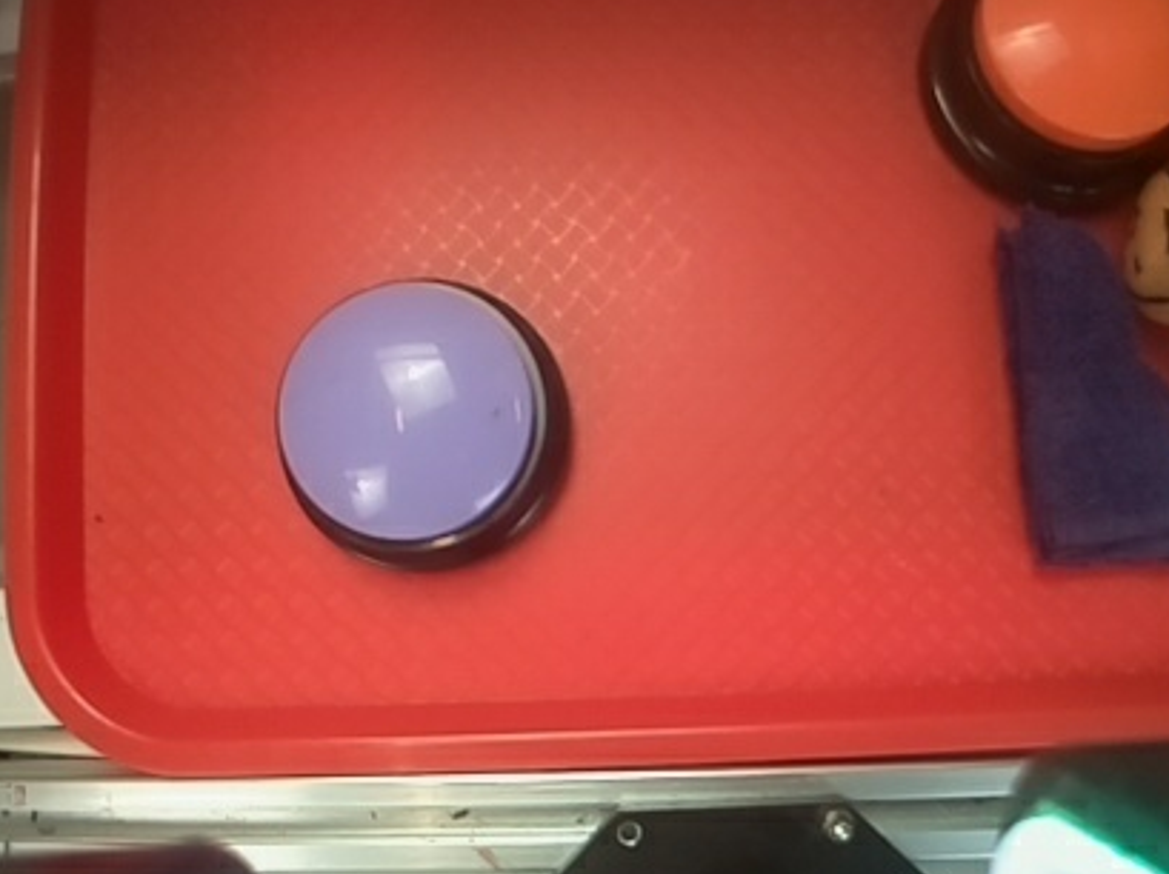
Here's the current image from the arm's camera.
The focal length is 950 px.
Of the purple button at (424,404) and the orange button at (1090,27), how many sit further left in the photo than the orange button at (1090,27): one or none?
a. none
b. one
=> b
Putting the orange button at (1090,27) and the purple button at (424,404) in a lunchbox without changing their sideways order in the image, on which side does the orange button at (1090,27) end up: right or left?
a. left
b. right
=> b
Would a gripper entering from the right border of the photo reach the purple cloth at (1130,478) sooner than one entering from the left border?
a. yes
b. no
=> a
